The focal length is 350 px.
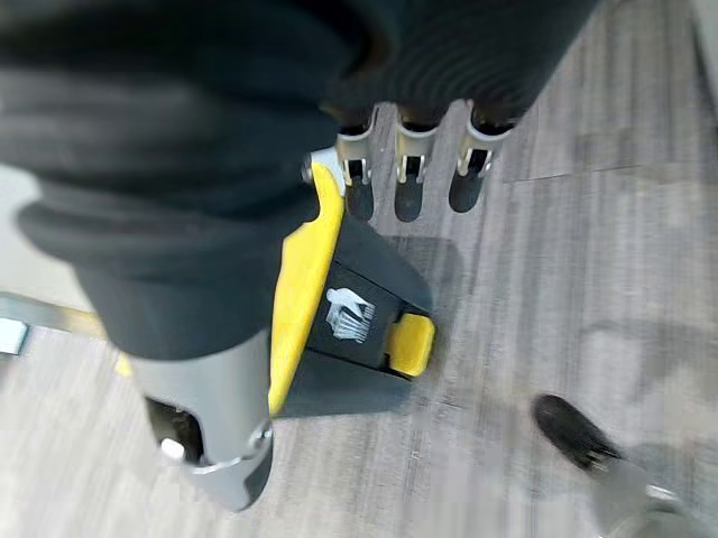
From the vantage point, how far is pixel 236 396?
6.6cm

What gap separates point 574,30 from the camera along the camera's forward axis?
0.07 m

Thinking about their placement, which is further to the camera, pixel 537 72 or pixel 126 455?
pixel 126 455

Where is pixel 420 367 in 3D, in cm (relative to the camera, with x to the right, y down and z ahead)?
(14.8, 15.9, 68.1)

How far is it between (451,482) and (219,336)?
68.0cm

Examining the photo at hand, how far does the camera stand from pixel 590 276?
0.61 m

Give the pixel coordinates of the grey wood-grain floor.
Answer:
(582, 257)

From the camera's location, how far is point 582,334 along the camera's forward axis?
58.8 centimetres

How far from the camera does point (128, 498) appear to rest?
1078 millimetres

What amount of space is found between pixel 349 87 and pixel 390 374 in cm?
65.2

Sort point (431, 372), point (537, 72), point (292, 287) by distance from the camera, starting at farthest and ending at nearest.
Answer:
point (431, 372), point (292, 287), point (537, 72)

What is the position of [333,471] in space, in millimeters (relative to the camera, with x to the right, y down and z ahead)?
(-21, 390, 739)

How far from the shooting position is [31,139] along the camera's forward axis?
1.74 inches

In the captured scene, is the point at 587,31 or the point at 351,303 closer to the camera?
the point at 351,303

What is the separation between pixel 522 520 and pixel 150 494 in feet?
3.27

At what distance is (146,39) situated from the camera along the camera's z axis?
0.04 meters

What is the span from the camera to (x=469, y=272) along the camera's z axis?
716 mm

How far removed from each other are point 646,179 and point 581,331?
0.29 metres
